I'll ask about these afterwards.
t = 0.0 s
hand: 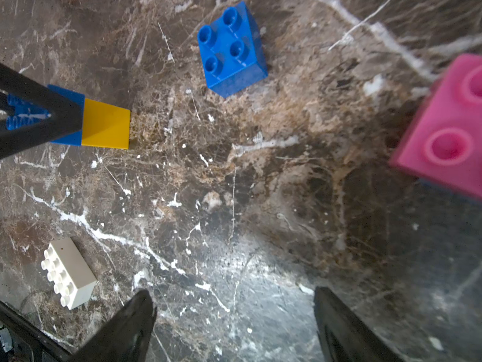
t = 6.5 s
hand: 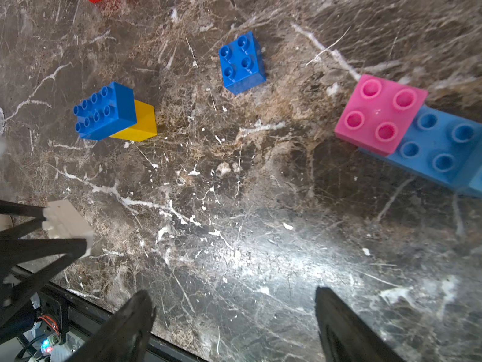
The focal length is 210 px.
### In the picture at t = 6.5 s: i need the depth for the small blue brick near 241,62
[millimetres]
162 millimetres

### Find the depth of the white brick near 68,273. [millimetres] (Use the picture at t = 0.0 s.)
211 millimetres

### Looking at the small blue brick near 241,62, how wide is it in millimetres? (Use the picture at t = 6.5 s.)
34 millimetres

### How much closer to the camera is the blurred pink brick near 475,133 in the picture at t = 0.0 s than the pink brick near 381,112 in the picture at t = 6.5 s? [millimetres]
55 millimetres

